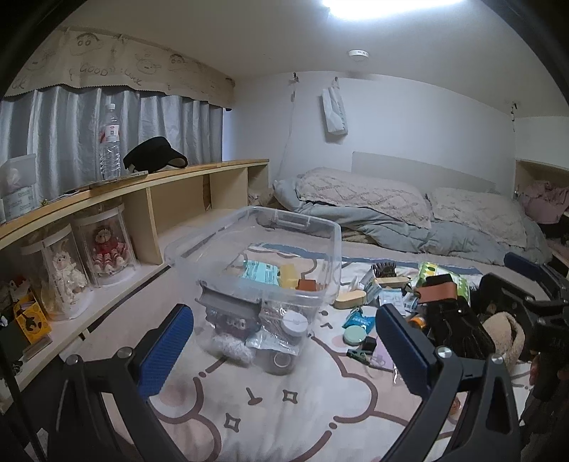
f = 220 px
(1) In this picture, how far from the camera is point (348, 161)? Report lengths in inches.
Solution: 50.1 inches
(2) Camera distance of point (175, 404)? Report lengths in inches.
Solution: 9.4 inches
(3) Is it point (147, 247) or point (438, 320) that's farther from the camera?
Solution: point (147, 247)
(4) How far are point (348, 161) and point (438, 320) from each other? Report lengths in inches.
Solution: 45.4 inches
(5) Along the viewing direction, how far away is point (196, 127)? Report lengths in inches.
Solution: 41.0 inches
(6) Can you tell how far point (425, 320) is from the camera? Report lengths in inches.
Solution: 15.8 inches
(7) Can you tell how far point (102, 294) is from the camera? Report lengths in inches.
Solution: 17.5 inches
